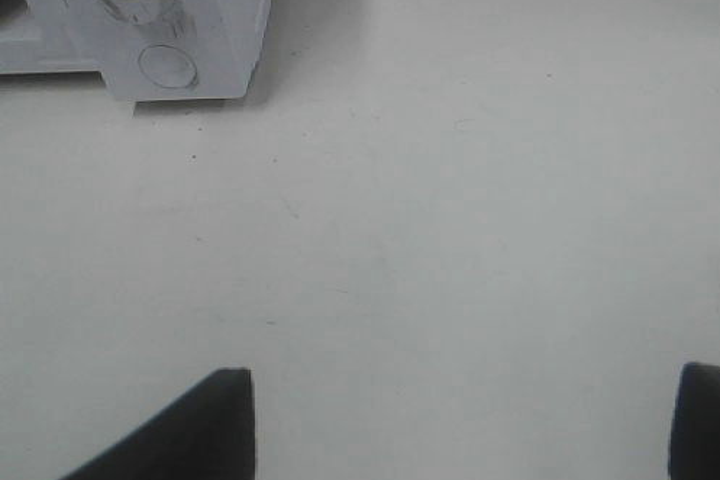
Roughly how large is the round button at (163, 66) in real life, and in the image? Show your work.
True size ≈ 3.6 cm
Edge pixels: (139, 66), (194, 66)
Size in the image = 194 - 139 = 55 px
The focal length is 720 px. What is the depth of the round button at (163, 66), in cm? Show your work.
Depth = focal length × true size / size in the image = 720 × 3.6 / 55 = 47.1 cm
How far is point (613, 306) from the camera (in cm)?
41.7
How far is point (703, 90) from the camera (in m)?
0.548
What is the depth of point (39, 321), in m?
0.415
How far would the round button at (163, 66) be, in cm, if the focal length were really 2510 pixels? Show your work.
Depth = focal length × true size / size in the image = 2510 × 3.6 / 55 = 164.3 cm
